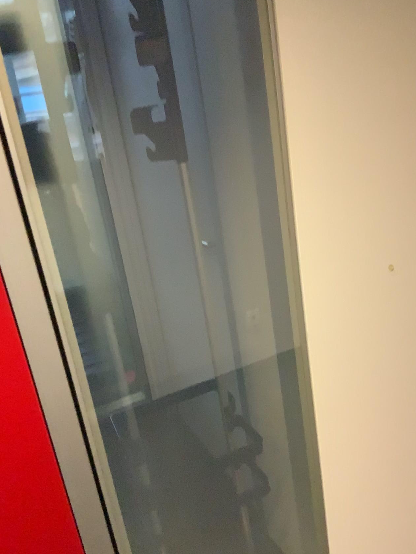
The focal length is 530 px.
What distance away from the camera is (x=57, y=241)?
41.7 inches

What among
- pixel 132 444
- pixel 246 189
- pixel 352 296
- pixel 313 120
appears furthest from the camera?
pixel 132 444

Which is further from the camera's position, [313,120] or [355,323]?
[355,323]

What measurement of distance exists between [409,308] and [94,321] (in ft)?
2.33

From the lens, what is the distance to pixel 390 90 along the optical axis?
3.43ft

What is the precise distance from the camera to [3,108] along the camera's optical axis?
76 centimetres

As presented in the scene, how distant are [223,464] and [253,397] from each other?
2.20ft

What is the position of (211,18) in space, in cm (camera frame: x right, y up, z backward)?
(1, 60, -123)

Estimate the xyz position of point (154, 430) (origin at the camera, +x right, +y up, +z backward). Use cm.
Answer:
(-26, -75, -258)

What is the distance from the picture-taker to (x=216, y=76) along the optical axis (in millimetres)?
1257

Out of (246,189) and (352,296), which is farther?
(246,189)

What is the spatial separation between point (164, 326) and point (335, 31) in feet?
5.51

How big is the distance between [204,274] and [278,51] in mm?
917

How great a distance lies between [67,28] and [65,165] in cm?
159

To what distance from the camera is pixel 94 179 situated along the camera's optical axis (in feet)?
7.97

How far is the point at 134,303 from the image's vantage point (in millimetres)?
2676

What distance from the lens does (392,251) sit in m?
1.14

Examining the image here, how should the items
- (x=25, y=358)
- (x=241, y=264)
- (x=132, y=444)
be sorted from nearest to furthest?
(x=25, y=358) < (x=241, y=264) < (x=132, y=444)

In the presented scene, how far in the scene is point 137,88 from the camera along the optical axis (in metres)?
2.00

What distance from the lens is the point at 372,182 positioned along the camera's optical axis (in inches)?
42.4

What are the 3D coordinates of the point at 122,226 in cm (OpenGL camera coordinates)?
(-41, 24, -251)

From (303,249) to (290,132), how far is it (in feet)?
0.74

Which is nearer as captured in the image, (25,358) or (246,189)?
(25,358)
